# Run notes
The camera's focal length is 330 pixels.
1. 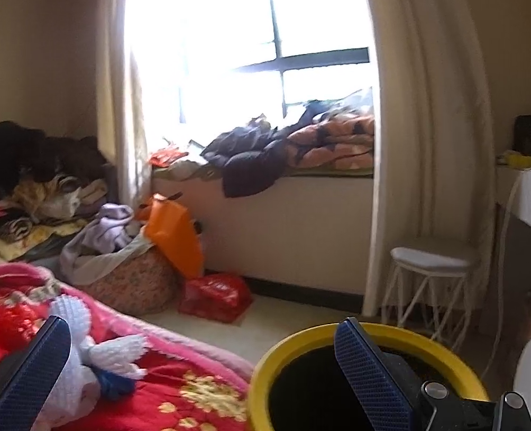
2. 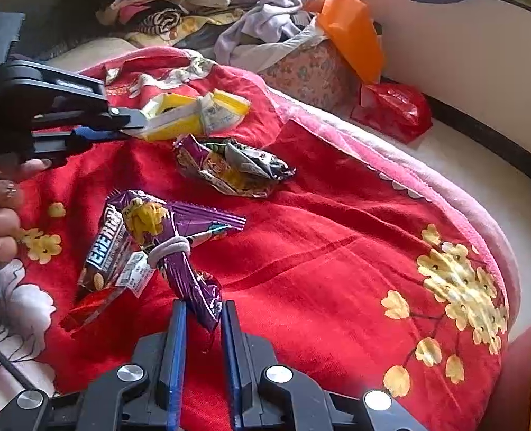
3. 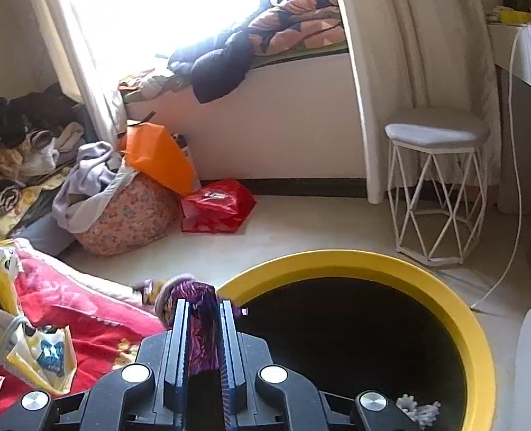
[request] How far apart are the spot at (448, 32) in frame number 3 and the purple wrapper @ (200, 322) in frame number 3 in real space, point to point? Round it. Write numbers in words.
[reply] one hundred seventeen centimetres
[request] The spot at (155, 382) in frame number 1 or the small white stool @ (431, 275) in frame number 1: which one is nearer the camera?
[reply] the spot at (155, 382) in frame number 1
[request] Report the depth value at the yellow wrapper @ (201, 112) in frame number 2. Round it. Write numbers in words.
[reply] twenty-five centimetres
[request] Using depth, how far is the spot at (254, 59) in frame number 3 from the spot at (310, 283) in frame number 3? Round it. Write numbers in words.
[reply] one hundred twenty-one centimetres
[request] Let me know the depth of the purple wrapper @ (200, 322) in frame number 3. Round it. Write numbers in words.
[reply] eleven centimetres
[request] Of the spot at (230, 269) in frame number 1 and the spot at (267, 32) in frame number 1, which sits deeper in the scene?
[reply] the spot at (267, 32) in frame number 1
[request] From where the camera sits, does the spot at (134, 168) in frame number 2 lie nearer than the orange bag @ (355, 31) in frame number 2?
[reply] yep
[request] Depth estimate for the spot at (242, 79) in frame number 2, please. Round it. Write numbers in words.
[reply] thirty-six centimetres
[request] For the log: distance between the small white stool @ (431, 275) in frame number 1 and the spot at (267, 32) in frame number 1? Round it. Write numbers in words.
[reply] two hundred three centimetres
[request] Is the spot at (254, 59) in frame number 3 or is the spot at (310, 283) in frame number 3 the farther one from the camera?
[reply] the spot at (254, 59) in frame number 3
